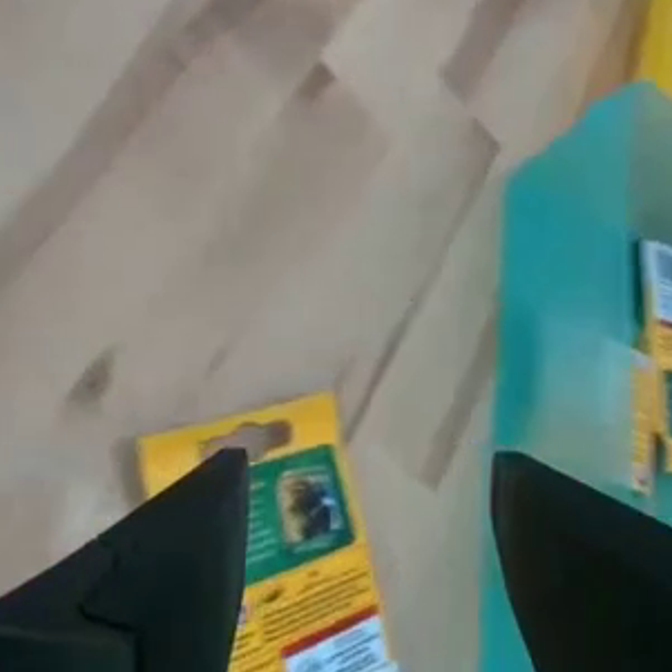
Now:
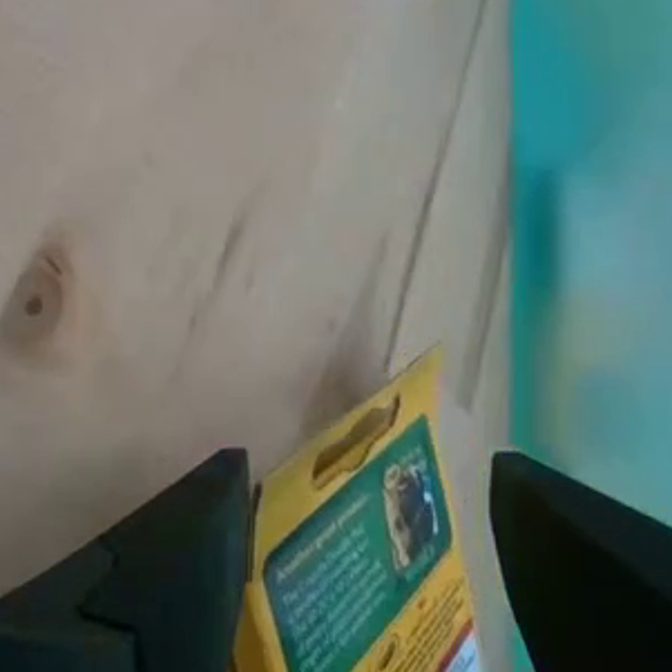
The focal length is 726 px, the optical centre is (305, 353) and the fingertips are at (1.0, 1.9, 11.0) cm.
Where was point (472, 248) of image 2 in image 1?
[444, 377]
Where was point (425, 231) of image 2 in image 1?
[390, 362]
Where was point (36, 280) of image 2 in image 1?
[93, 374]
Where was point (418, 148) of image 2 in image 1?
[384, 311]
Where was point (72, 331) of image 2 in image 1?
[108, 398]
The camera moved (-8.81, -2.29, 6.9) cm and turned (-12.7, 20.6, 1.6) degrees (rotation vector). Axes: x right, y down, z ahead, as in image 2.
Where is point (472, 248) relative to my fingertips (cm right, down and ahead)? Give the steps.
Same point in image 1: (444, 377)
Lens distortion: small
With the camera's turn undone = (444, 377) rotated by (12.7, -20.6, -1.6) degrees = (177, 213)
Shift in x = 177 - 472 = -295 px
Pixels from centre = 177 - 305 = -128 px
Depth = (focal length · move right - pixels from centre · move ahead) / shift = (726 · (-8.81) - (-128) · 6.9) / (-295) = (-6396.06 - (-883.2)) / (-295) = -5512.86 / (-295) = 18.7 cm
Right of the camera = (x - centre x) · depth / focal length = (472 - 305) · 18.7 / 726 = 4.3 cm
Down from the camera = (y - centre y) · depth / focal length = (248 - 353) · 18.7 / 726 = -2.7 cm
Offset = (right, down, depth) - fingertips = (4.3, -2.7, 18.7) - (1.0, 1.9, 11.0) = (3.3, -4.6, 7.7) cm
Between the fingers? no
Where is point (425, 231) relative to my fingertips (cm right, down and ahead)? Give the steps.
Same point in image 1: (390, 362)
Lens distortion: small
With the camera's turn undone = (390, 362) rotated by (12.7, -20.6, -1.6) degrees = (121, 197)
Shift in x = 121 - 425 = -304 px
Pixels from centre = 121 - 305 = -184 px
Depth = (focal length · move right - pixels from centre · move ahead) / shift = (726 · (-8.81) - (-184) · 6.9) / (-304) = (-6396.06 - (-1269.6)) / (-304) = -5126.46 / (-304) = 16.9 cm
Right of the camera = (x - centre x) · depth / focal length = (425 - 305) · 16.9 / 726 = 2.8 cm
Down from the camera = (y - centre y) · depth / focal length = (231 - 353) · 16.9 / 726 = -2.8 cm
Offset = (right, down, depth) - fingertips = (2.8, -2.8, 16.9) - (1.0, 1.9, 11.0) = (1.8, -4.7, 5.9) cm
Between the fingers? no
